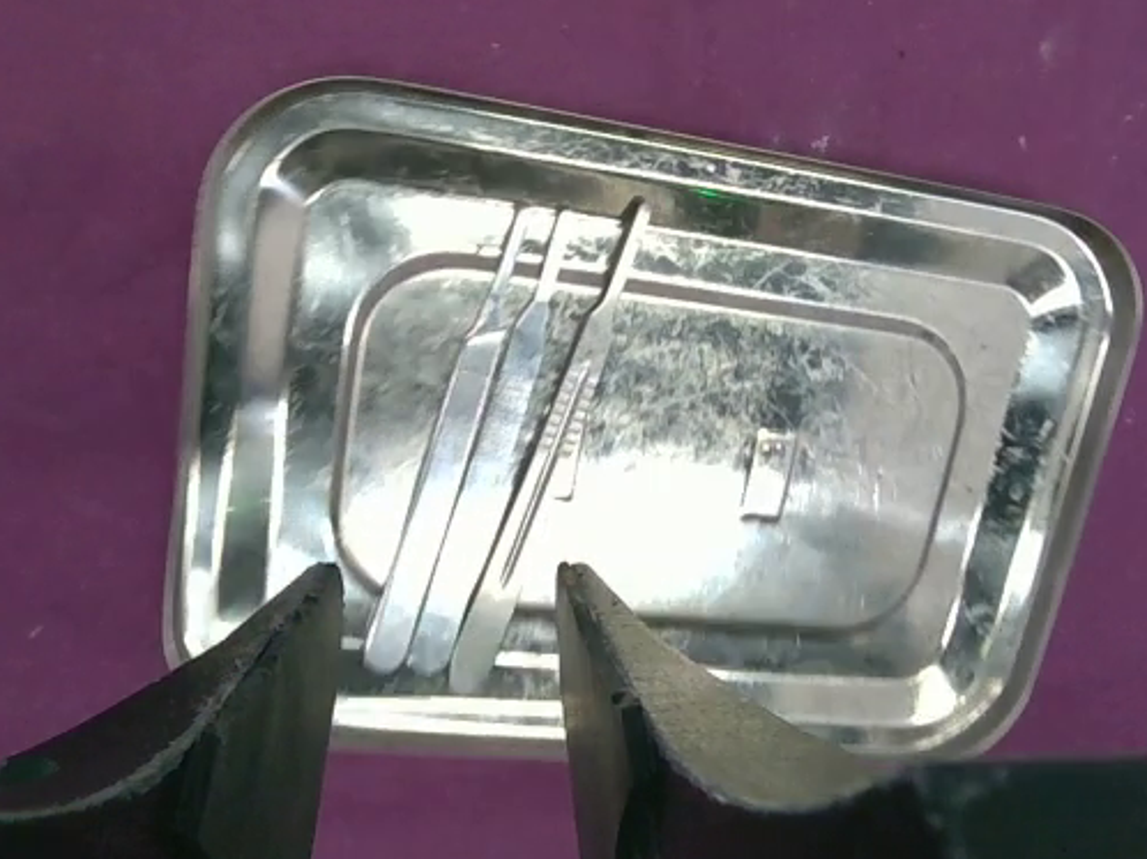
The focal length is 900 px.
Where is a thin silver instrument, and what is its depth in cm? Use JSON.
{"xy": [498, 593], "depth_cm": 24.1}
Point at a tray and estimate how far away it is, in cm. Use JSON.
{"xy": [846, 424], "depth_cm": 24.7}
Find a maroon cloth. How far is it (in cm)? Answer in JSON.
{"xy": [3, 61], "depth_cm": 19.7}
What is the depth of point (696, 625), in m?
0.253
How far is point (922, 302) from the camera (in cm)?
24.3
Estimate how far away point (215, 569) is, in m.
0.227
